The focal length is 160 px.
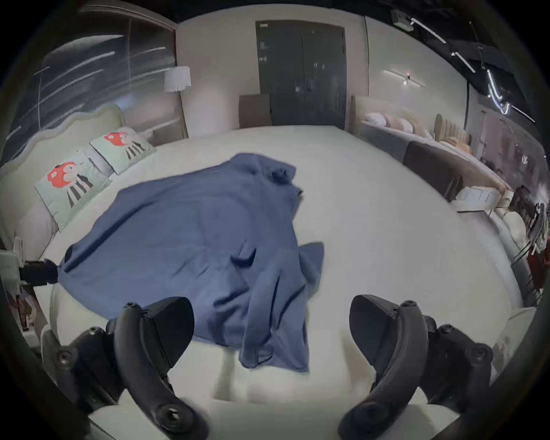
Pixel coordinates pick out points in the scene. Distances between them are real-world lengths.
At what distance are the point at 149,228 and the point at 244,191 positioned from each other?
20.3 centimetres

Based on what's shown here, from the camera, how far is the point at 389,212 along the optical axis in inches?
10.76

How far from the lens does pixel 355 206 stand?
0.29m

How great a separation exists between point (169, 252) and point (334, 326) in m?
0.24

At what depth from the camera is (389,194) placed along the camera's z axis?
0.33m

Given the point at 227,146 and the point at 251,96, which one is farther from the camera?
the point at 251,96

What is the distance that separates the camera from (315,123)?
2.47 m

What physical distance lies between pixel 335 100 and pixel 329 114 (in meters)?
0.30

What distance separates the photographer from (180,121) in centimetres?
207.9

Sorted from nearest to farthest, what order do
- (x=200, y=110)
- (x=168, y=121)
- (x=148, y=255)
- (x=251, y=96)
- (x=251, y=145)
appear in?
(x=148, y=255), (x=251, y=145), (x=251, y=96), (x=168, y=121), (x=200, y=110)

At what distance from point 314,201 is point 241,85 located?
275.3 centimetres

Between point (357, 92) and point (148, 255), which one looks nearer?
point (148, 255)

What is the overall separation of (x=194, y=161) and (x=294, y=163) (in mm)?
399

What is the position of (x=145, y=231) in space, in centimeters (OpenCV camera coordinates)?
(-24.8, 2.2, 24.8)

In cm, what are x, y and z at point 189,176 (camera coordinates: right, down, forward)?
(-23.7, -12.2, 40.4)

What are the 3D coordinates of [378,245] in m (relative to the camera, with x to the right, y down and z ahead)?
(0.158, 0.038, 0.214)

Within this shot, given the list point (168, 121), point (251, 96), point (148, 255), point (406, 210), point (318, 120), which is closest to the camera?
point (148, 255)

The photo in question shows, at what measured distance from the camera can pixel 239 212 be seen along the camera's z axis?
260 mm

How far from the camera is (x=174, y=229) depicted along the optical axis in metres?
0.24

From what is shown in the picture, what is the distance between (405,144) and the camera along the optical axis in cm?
123.8

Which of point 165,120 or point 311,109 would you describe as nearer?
point 165,120

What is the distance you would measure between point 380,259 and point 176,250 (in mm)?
295

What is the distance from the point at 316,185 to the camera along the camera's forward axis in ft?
1.16
